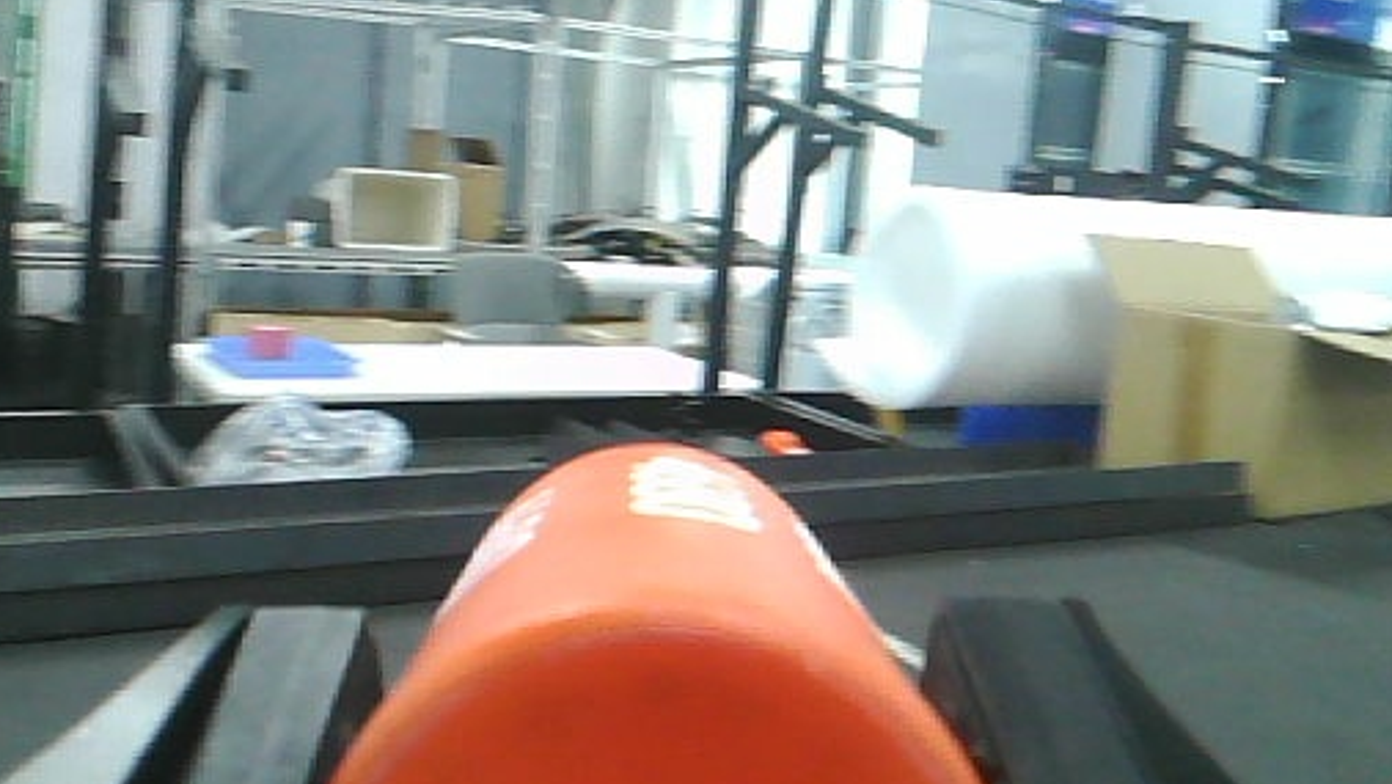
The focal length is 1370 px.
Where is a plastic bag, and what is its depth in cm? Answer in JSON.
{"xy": [284, 438], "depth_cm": 174.3}
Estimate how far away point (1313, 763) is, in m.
0.98
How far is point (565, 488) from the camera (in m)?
0.13
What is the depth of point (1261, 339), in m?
1.64
